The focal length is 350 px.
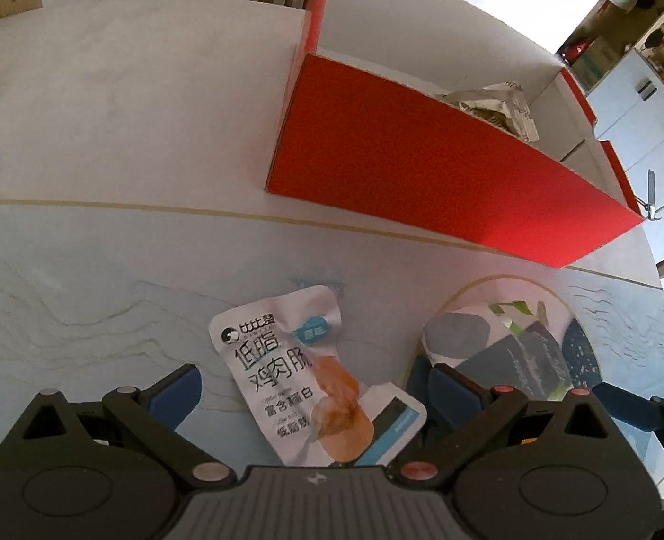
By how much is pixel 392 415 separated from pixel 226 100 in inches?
9.64

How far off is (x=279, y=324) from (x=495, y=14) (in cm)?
115.8

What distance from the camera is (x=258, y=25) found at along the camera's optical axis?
0.30m

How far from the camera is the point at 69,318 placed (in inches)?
6.03

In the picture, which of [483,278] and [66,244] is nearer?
[66,244]

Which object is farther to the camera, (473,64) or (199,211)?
(473,64)

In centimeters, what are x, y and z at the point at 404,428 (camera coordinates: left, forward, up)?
(-3.5, 15.3, -7.5)

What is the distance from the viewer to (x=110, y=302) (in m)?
0.17

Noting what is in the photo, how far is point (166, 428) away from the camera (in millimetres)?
70

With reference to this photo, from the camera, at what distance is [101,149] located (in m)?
0.20

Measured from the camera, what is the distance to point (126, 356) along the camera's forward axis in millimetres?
158

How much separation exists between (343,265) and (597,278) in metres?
0.31

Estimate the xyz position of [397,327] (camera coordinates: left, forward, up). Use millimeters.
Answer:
(-40, 212, -35)

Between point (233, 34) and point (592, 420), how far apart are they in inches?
15.01

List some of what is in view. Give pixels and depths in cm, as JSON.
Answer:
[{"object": "grey-and-white bag", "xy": [504, 346], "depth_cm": 17.0}, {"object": "red box", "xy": [419, 161], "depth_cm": 18.1}, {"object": "crumpled wrapper", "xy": [494, 104], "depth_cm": 24.2}, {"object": "table", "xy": [130, 123], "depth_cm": 21.0}, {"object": "round placemat", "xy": [579, 341], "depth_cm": 26.6}, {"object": "white snack pouch", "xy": [307, 379], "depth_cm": 16.4}]

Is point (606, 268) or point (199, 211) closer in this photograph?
point (199, 211)

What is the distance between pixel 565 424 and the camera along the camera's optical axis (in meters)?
0.07

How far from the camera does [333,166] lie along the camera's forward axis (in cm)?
19.2
